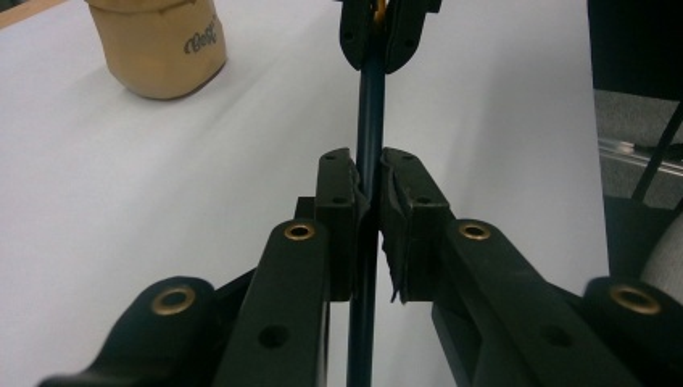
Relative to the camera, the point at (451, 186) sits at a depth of 7.7 in.
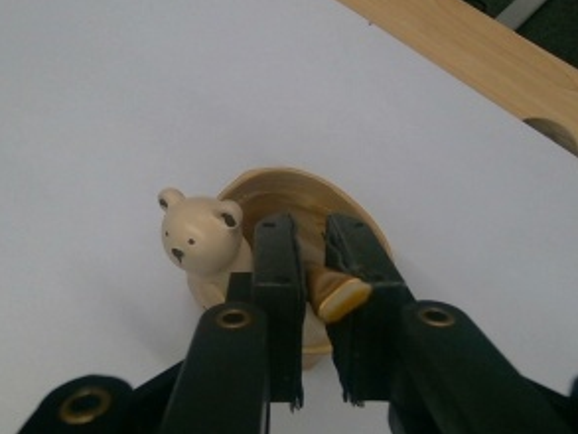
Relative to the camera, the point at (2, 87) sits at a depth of 10.7 in.
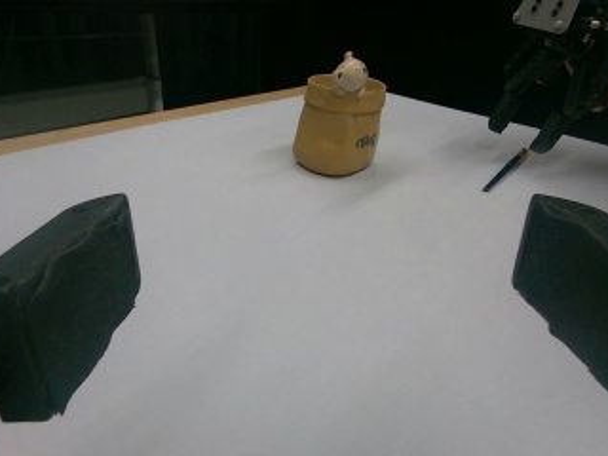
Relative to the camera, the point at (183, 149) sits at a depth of 16.5 in.
